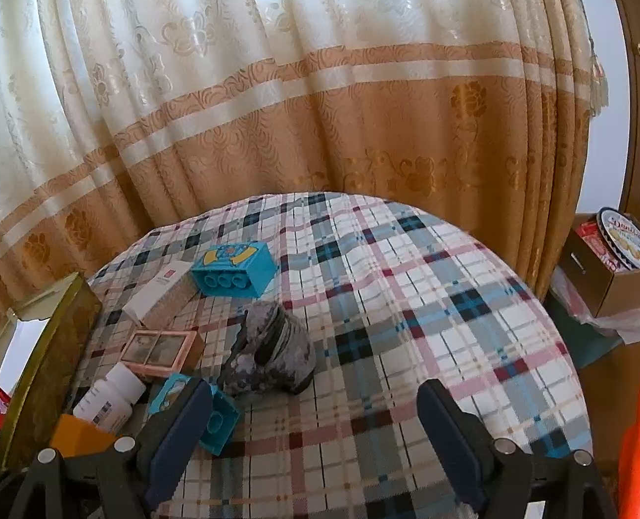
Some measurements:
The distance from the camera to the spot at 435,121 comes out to 471 millimeters.
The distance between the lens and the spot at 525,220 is 524 millimeters.
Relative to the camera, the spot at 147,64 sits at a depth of 329 millimeters.
